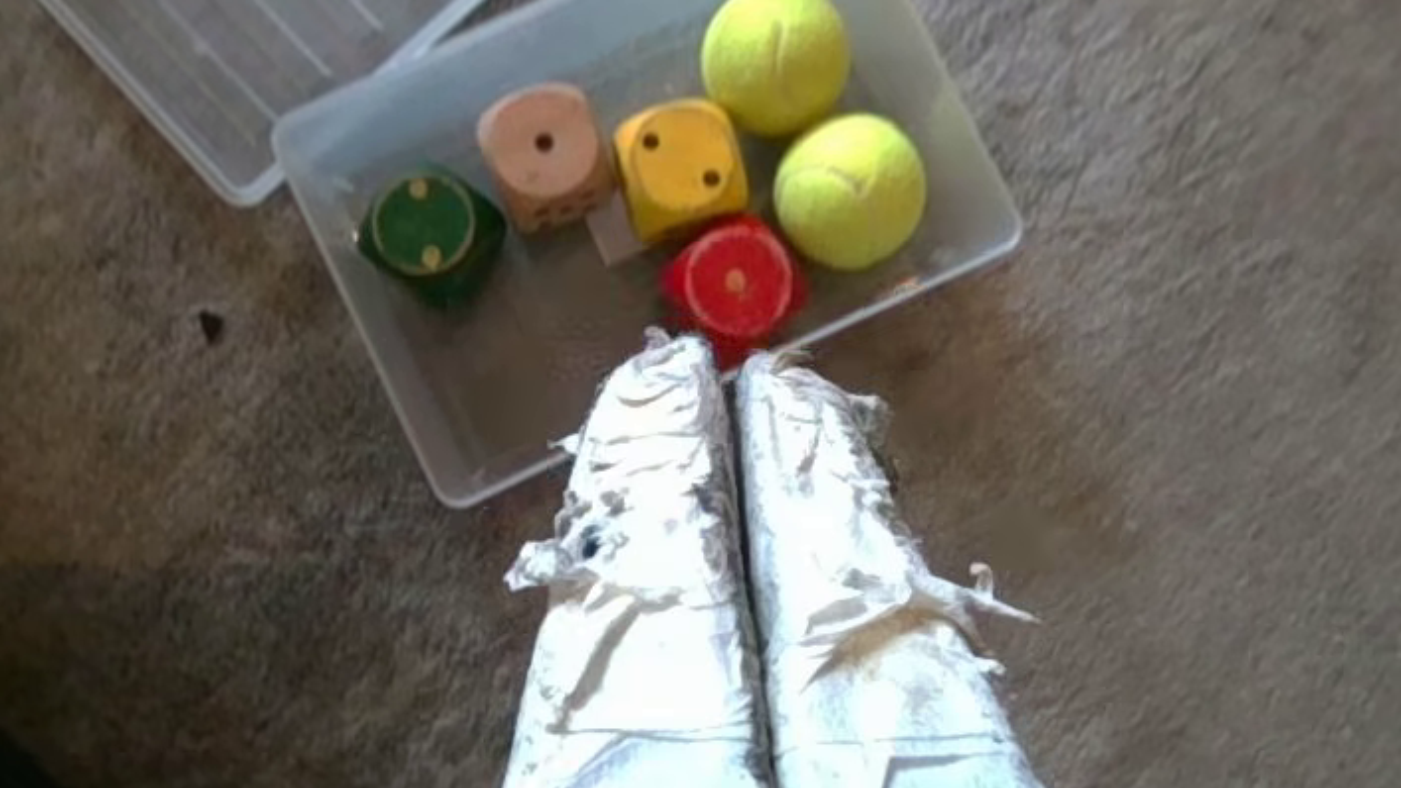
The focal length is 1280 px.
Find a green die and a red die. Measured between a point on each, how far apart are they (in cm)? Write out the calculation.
Green die: at (425, 226), depth ≈ 54.6 cm
Red die: at (732, 282), depth ≈ 54.6 cm
Gap in the image plane ≈ 13.4 cm
Depth gap = 54.6 - 54.6 = 0.0 cm
Distance = sqrt(gap in the image plane^2 + depth gap^2) = sqrt(13.4^2 + 0.0^2) = 13.4 cm
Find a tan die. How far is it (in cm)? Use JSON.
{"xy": [539, 149], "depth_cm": 54.9}
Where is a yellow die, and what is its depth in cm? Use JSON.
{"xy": [680, 167], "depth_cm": 54.7}
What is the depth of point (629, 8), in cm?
55.0
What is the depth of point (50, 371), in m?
0.600
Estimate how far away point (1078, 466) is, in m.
0.596
